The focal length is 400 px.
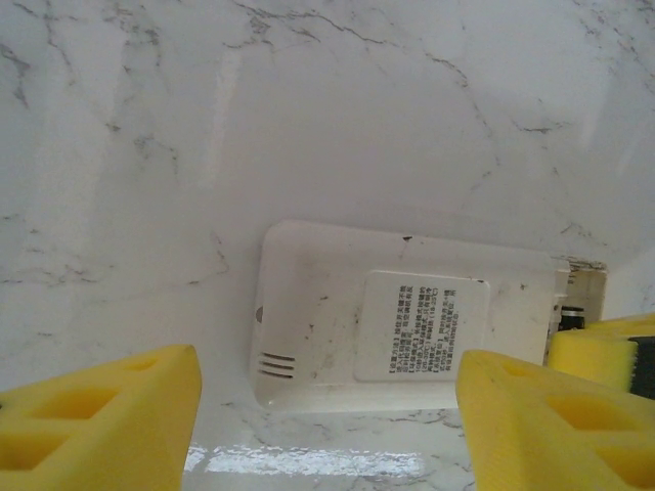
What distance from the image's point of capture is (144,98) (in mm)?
108

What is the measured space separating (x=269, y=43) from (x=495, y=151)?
0.085 m

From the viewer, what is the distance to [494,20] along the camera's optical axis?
139 millimetres

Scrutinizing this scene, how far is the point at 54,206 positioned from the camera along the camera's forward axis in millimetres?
103

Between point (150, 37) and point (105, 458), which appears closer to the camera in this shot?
point (105, 458)

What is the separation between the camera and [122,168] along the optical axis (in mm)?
107

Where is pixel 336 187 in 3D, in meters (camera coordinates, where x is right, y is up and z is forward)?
(0.003, 0.017, 0.125)

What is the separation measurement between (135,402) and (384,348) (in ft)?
0.221

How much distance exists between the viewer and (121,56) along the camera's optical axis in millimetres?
106

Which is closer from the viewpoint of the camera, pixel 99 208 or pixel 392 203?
pixel 99 208

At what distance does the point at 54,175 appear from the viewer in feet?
0.337

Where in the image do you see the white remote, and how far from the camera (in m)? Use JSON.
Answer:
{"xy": [337, 306], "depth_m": 0.108}

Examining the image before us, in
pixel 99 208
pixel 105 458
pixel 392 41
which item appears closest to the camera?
pixel 105 458

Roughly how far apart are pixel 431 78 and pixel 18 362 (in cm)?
14.6

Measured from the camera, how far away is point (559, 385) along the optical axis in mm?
73

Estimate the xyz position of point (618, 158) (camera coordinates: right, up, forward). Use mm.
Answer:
(118, 34, 159)

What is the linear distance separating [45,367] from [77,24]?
90mm

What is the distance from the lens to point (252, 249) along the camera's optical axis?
0.389 ft
